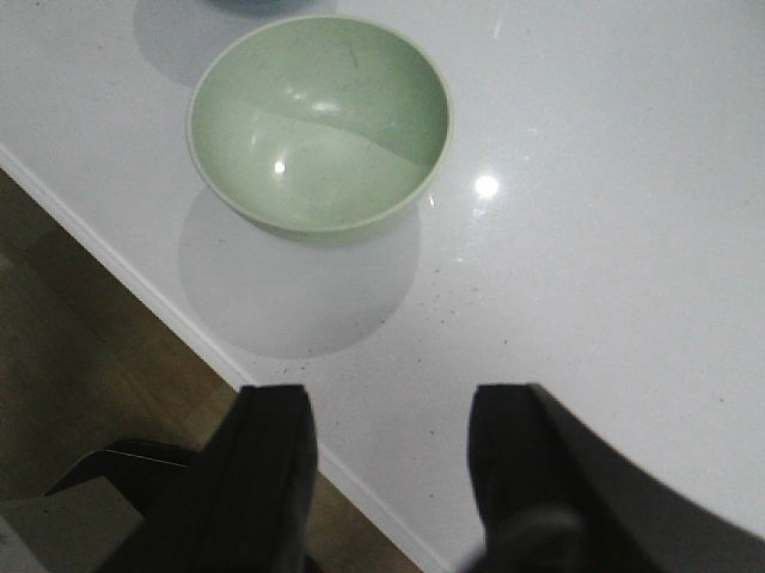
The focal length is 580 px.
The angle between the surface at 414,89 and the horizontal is 69 deg.
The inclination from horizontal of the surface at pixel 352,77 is 62 deg.
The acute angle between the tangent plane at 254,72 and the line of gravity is 20 deg.
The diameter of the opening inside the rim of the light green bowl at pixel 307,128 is 123 mm.
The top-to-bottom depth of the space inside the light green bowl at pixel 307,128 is 53 mm.
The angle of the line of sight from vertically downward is 24 deg.
